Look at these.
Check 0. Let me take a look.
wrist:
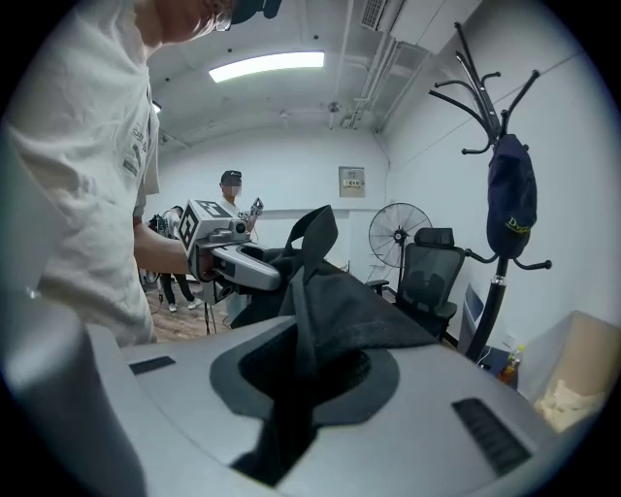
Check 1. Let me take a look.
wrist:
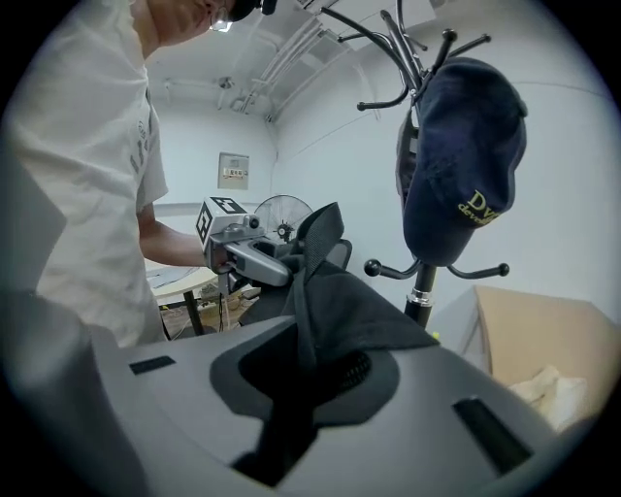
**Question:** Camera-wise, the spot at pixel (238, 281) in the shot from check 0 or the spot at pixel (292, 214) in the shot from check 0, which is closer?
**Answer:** The spot at pixel (238, 281) in the shot from check 0

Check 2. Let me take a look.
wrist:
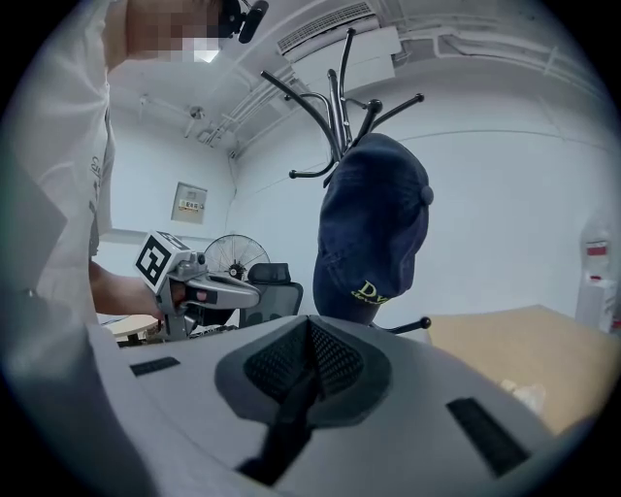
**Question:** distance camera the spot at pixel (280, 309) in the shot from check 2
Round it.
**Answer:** ~1.0 m

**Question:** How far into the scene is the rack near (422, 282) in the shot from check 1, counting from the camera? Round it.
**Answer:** ~0.2 m

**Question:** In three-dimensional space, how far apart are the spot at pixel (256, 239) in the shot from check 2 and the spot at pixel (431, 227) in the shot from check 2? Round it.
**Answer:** ~1.8 m

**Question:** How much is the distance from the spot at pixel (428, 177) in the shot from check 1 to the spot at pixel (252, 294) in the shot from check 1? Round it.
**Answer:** ~1.0 m

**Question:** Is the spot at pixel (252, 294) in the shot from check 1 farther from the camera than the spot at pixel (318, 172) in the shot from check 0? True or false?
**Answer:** False

